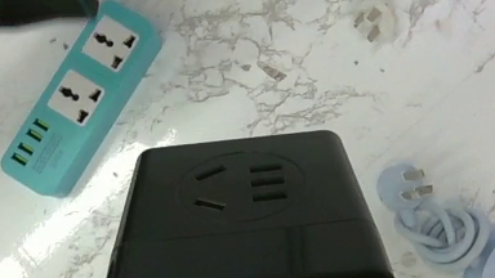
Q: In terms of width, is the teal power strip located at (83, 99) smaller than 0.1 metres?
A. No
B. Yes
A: B.
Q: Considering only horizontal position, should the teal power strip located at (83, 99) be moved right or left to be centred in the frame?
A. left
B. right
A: B.
